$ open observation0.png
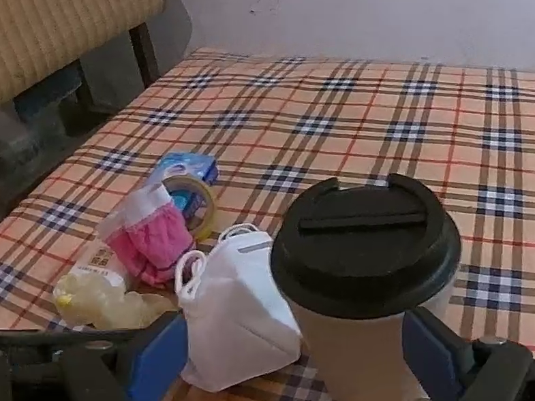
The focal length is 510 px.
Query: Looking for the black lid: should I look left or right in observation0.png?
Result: right
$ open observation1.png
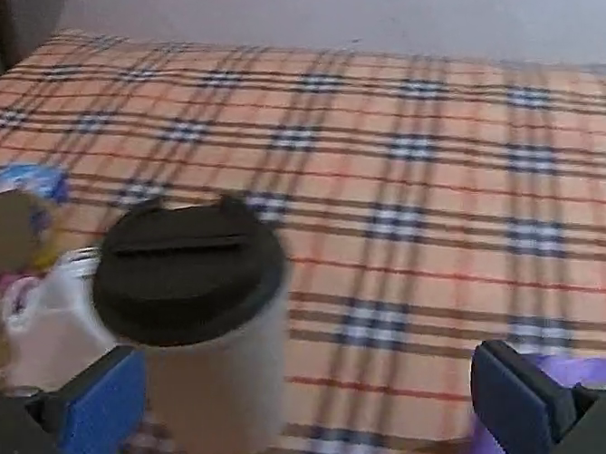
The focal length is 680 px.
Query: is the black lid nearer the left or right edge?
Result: left
